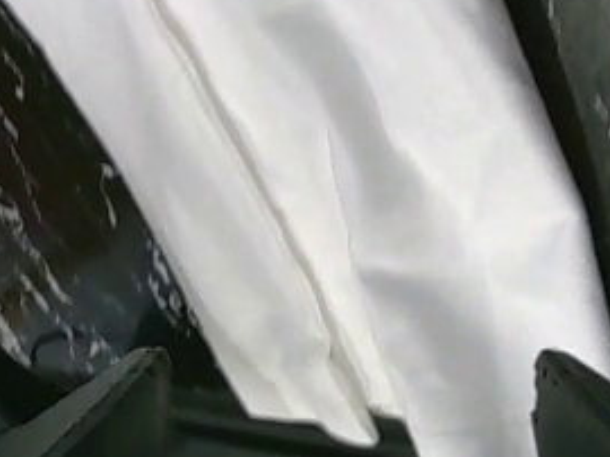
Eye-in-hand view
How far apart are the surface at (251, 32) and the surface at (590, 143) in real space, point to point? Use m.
~0.120 metres

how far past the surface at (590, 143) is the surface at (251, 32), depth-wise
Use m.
~0.047 metres

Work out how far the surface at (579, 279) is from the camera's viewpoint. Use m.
~0.278 metres

